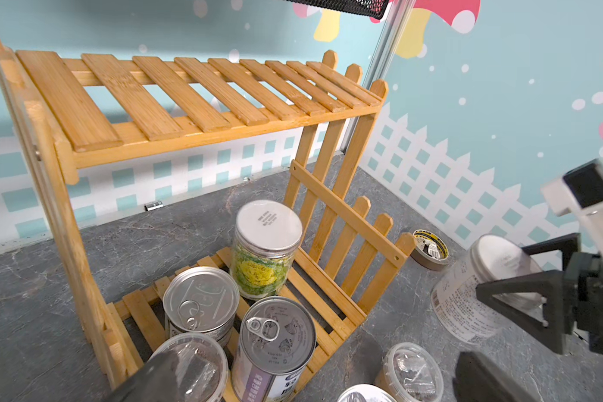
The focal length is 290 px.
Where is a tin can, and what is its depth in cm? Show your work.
Position in the image: (276, 343)
Endpoints: (239, 338), (303, 370)
Size in the image = sqrt((303 - 239)**2 + (370 - 338)**2) = 72 px
Actual size ~ 6.5 cm
Depth = focal length * actual size / size in the image = 290 * 6.5 / 72 = 26.2 cm
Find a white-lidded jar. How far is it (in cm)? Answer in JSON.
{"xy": [410, 379], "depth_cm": 33.3}
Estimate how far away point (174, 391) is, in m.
0.095
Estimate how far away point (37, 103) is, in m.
0.112
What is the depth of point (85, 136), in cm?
13.3
